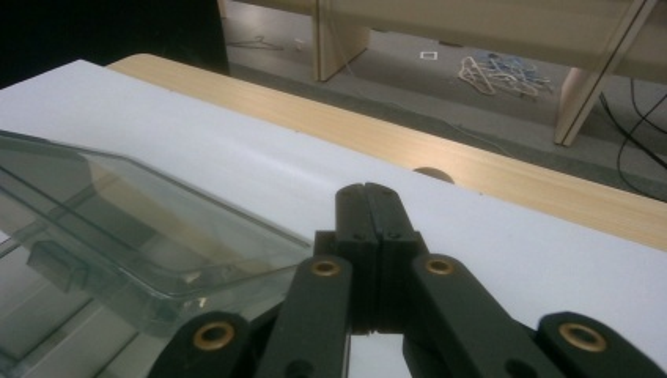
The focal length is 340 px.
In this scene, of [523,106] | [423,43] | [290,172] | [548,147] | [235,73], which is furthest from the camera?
[423,43]

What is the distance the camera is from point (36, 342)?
0.205 metres

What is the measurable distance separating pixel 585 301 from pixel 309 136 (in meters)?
0.280

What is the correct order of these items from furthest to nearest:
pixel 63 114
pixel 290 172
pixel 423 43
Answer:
pixel 423 43 → pixel 63 114 → pixel 290 172

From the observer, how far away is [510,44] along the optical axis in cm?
135.2

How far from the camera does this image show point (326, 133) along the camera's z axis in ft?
1.366

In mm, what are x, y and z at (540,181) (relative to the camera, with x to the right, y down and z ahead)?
(217, -8, 356)

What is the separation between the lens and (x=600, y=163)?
138.7 cm

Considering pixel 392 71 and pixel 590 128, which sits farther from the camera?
pixel 392 71

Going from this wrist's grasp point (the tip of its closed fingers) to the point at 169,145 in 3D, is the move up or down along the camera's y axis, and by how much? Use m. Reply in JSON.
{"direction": "up", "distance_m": 0.053}

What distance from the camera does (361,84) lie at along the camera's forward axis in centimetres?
184.4

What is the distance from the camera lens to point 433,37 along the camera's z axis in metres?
1.470

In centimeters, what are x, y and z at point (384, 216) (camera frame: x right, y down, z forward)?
(1.4, 0.7, 9.1)

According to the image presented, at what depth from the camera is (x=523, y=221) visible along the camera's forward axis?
0.290m

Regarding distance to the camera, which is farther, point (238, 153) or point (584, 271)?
point (238, 153)

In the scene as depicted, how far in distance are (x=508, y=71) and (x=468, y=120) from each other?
2.004ft

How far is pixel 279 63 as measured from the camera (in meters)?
2.003

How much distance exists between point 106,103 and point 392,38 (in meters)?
2.203

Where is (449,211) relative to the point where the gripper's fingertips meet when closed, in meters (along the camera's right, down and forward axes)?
(0.092, 0.013, 0.186)

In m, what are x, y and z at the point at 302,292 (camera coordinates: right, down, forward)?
(-0.006, 0.019, 0.063)

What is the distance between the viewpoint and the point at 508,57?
2085mm

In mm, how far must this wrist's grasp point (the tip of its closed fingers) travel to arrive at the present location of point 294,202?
196

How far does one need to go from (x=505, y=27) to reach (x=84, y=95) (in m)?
1.423

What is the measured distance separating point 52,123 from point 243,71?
166.6 cm

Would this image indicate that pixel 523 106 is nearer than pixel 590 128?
No

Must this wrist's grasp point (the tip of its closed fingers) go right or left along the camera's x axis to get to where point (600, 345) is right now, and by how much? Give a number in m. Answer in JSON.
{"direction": "right", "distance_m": 0.032}

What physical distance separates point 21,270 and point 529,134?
5.661ft
